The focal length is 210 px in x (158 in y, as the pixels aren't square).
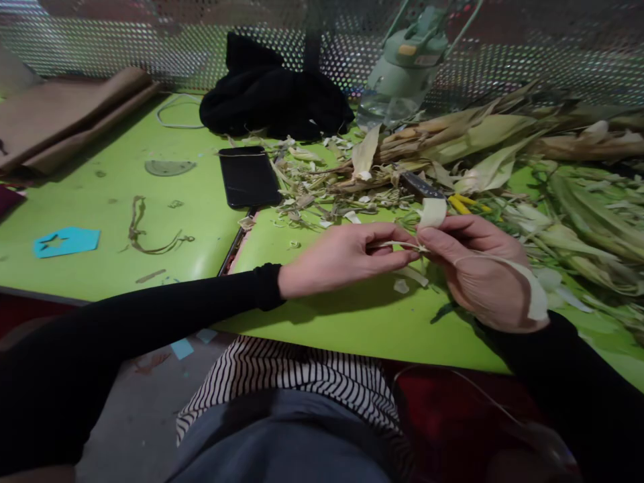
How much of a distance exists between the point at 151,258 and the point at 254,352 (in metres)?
0.347

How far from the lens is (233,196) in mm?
839

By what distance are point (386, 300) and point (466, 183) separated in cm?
26.1

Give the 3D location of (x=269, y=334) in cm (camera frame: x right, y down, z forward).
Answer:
(-5.7, 13.1, 22.2)

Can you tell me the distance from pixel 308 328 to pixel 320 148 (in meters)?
0.387

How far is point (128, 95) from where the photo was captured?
14.09 inches

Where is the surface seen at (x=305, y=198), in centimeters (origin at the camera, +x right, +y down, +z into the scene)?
(-2.5, -8.4, 31.0)

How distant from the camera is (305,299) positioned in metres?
0.231

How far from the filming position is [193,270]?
24.3cm

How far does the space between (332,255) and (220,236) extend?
0.565ft

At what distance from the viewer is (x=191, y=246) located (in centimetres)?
25.7

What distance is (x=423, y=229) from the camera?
193 millimetres

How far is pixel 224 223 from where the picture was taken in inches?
11.02

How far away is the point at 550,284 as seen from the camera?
0.288 meters

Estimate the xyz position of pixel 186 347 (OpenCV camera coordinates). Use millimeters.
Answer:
(-585, 604, 856)

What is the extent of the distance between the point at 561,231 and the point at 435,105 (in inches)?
17.66

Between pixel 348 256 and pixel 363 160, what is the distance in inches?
8.66

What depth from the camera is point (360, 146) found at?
0.341m
